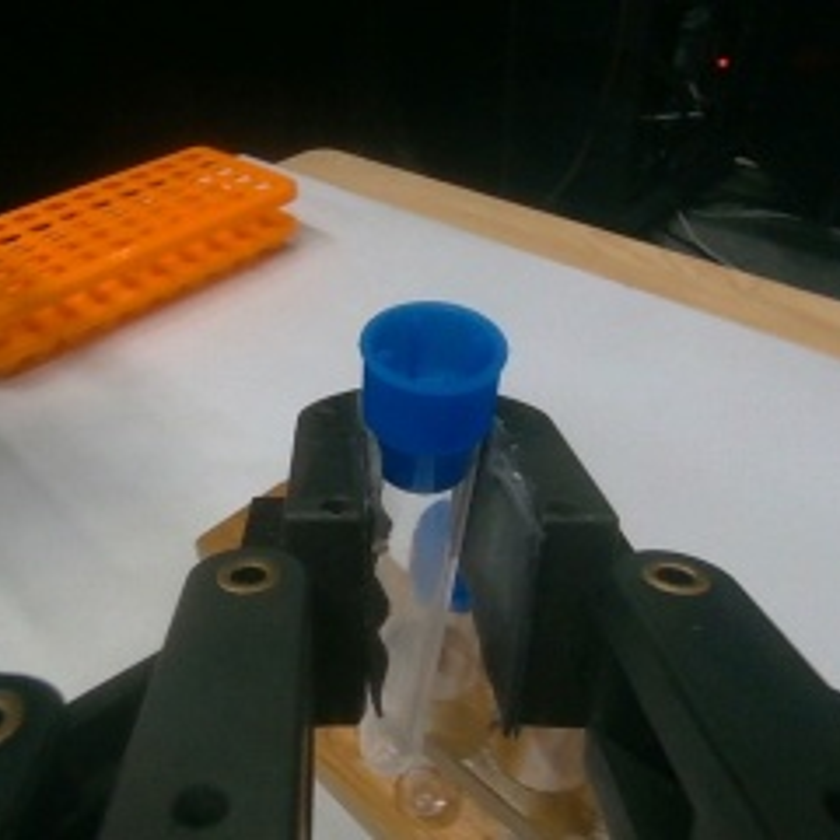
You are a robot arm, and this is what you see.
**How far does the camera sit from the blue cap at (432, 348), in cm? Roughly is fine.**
approximately 8 cm

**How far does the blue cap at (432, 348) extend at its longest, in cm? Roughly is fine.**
approximately 2 cm

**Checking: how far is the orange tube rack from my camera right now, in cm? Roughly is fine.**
approximately 47 cm

